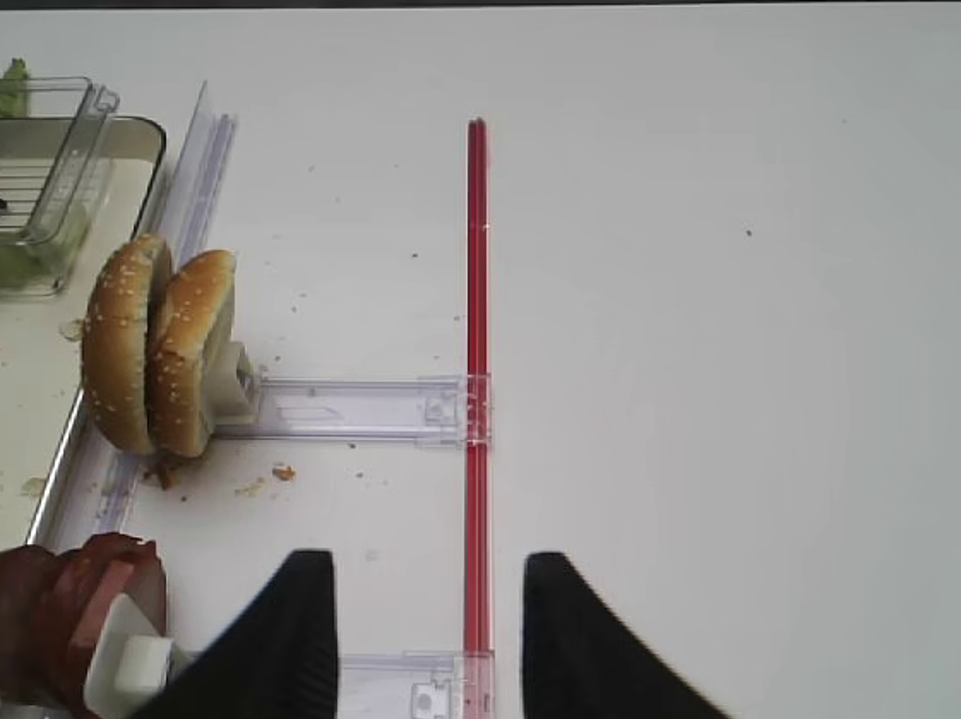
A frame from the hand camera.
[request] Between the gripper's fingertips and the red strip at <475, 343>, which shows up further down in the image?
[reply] The gripper's fingertips
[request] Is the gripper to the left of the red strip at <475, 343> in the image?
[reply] Yes
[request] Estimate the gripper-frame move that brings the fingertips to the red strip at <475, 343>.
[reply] Right: 2.5 centimetres / down: 6.8 centimetres / forward: 29.6 centimetres
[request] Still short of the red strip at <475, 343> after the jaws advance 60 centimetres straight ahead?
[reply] No
